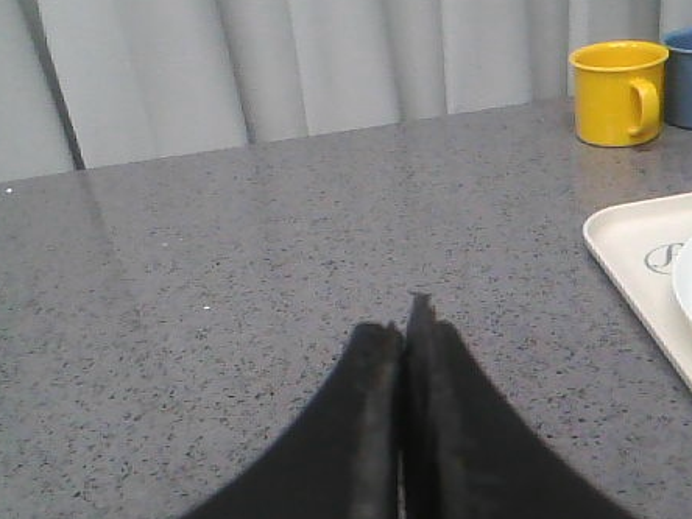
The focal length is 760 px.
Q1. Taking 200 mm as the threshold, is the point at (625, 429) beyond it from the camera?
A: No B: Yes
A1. B

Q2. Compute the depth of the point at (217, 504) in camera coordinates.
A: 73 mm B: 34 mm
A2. A

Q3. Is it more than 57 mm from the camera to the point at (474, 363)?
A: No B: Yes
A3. B

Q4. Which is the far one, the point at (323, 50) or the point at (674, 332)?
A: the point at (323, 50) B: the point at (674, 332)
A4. A

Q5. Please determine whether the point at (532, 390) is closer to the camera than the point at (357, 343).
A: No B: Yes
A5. A

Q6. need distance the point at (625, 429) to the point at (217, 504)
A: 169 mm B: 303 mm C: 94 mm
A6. B

